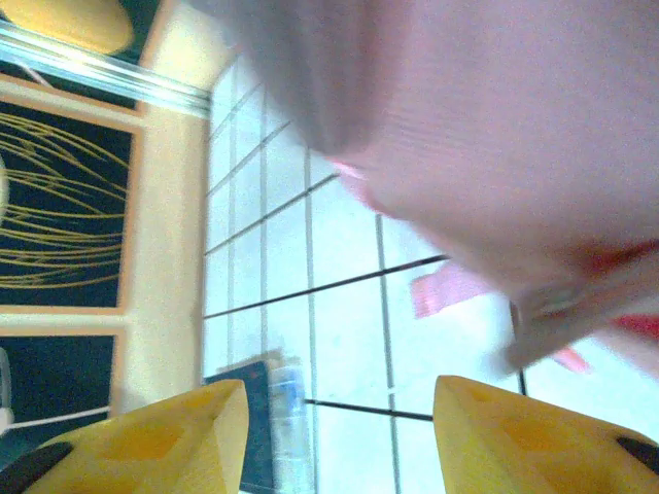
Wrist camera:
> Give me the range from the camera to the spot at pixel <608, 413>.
approx. 17.7 centimetres
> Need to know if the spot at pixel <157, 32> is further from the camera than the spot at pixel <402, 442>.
yes
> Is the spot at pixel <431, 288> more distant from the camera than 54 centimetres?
no
